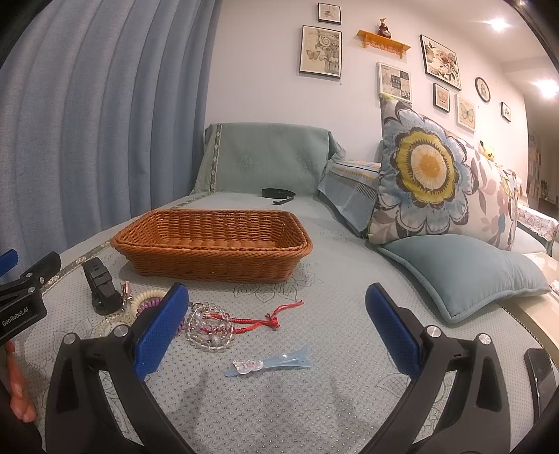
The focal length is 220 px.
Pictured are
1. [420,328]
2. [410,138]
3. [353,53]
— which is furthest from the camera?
[353,53]

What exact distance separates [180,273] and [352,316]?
0.234 m

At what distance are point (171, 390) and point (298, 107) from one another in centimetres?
152.9

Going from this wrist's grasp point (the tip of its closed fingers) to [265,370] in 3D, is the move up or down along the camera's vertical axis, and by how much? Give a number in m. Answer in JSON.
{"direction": "down", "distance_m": 0.087}

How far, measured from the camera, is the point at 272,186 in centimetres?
122.4

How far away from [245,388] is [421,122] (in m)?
0.586

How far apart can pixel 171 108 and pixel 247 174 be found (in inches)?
22.80

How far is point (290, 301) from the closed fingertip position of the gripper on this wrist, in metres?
0.142

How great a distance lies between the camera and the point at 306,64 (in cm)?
118.0

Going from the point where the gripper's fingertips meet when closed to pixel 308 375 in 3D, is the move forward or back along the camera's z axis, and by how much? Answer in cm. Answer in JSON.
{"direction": "forward", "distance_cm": 2.3}

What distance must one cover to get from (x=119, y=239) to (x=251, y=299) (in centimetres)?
21.0

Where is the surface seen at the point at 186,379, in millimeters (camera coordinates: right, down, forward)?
(-77, 127, 134)

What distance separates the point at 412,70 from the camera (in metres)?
1.132

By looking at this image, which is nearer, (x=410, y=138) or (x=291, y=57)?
(x=410, y=138)

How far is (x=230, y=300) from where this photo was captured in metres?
0.250

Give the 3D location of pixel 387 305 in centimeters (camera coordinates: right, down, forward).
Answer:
(4.8, 3.5, 8.2)

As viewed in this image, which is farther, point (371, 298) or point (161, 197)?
point (161, 197)

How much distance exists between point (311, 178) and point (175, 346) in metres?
1.164

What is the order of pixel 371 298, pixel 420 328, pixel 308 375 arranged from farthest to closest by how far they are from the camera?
1. pixel 308 375
2. pixel 371 298
3. pixel 420 328

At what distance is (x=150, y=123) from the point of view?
28.07 inches

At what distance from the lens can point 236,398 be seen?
12.5 cm

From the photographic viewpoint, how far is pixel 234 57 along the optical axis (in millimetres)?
1183

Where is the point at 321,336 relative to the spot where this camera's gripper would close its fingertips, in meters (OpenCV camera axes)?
(0.044, 0.078, 0.071)

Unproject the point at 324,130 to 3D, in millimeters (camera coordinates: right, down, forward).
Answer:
(291, -610, 1244)

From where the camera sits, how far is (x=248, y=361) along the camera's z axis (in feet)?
0.511

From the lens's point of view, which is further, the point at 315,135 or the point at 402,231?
the point at 315,135

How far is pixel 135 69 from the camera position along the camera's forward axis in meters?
0.511
